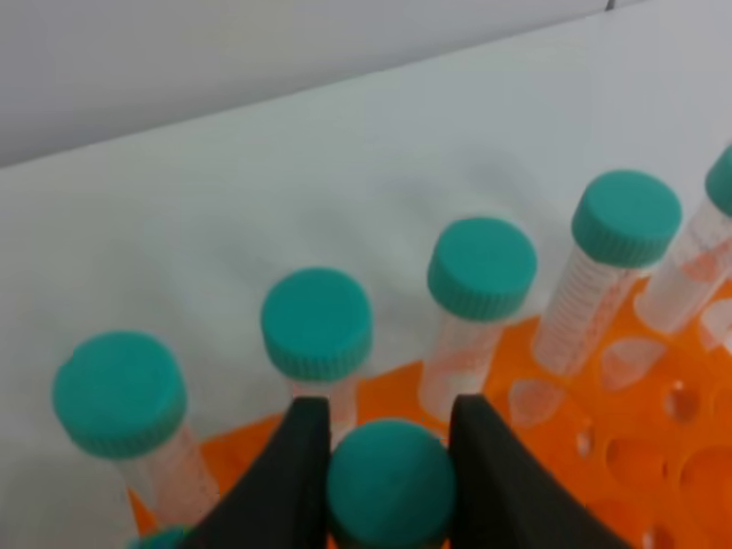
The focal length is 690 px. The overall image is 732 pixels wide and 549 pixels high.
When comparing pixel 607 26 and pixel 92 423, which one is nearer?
pixel 92 423

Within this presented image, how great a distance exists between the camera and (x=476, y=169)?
335 millimetres

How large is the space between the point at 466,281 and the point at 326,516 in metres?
0.06

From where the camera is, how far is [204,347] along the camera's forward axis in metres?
0.28

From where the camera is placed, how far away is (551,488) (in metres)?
0.08

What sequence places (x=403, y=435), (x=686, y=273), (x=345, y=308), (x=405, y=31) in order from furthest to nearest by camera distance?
(x=405, y=31) > (x=686, y=273) > (x=345, y=308) > (x=403, y=435)

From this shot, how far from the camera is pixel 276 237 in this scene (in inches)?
12.12

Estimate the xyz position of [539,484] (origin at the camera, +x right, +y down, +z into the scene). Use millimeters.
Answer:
(20, 25, 82)

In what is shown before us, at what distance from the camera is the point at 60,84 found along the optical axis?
0.33m

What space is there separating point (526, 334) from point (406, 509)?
119 mm

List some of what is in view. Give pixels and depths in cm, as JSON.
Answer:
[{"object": "test tube", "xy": [391, 483], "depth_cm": 10.0}, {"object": "back-row tubes", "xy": [482, 267], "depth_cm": 14.2}]

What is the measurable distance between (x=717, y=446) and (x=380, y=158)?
199mm

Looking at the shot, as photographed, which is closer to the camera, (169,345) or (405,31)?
(169,345)

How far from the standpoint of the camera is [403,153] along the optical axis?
0.34m

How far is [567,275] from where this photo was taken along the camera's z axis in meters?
0.17

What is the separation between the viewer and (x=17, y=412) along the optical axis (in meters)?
0.26

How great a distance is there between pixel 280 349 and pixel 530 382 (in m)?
0.10

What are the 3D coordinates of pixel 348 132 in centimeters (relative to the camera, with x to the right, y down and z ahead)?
(-0.8, -7.0, 34.9)
